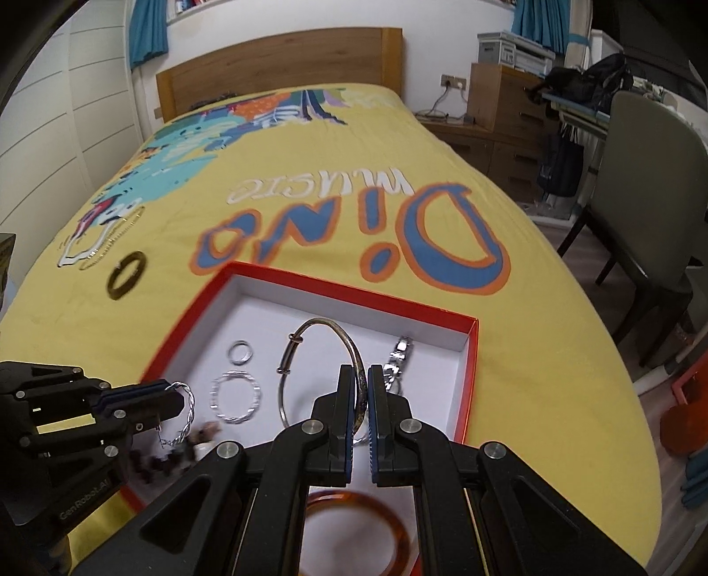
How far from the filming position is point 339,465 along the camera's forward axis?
0.07 m

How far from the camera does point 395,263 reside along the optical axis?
24.6 cm

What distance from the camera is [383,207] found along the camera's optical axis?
319mm

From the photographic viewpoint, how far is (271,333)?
0.21 m

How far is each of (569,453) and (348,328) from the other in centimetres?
19.7

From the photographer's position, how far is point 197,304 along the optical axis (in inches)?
7.40

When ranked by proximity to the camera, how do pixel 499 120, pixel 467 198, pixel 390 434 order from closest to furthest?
pixel 390 434, pixel 467 198, pixel 499 120

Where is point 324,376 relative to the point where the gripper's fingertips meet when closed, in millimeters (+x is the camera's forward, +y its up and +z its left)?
(54, -15, 26)

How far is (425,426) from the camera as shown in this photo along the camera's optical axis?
0.08 m

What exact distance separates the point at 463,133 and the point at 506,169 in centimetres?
34.6

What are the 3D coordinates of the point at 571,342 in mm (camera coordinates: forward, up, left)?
(193, -37, -194)

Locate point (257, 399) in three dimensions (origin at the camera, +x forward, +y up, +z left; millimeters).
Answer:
(172, -67, 71)

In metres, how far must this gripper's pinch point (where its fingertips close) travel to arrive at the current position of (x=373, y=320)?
0.07

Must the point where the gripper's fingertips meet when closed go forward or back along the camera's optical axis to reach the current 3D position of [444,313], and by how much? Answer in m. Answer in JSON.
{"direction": "forward", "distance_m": 0.045}

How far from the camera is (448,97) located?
4.271ft

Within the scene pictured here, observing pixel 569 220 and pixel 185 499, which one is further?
pixel 569 220

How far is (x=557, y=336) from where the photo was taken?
197 mm

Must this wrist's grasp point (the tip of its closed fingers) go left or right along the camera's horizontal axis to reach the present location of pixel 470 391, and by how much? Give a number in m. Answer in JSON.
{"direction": "right", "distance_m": 0.060}

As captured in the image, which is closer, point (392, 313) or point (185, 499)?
point (185, 499)

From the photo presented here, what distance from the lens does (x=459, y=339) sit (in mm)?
182

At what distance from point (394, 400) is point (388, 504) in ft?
0.28

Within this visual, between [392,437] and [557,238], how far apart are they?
162.4 centimetres

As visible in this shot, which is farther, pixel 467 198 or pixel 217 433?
pixel 467 198

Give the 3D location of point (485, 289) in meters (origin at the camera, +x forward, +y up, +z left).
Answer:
(0.230, 0.012, -0.114)

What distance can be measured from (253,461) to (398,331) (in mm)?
146

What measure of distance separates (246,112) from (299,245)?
44.98 inches

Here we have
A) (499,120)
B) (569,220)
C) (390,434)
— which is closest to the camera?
(390,434)
